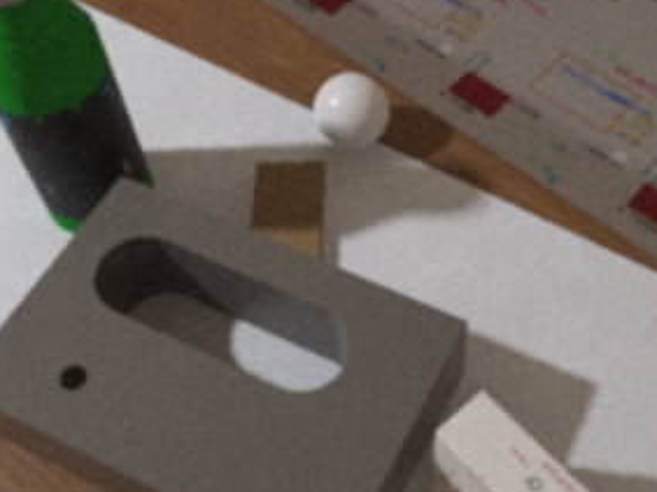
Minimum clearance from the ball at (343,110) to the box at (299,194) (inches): 0.4 inches
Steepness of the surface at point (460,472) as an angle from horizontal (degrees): 89°
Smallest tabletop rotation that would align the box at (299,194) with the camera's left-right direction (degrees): 88°
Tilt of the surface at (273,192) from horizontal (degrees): 0°
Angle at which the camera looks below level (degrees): 57°
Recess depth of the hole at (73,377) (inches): 0.4 inches
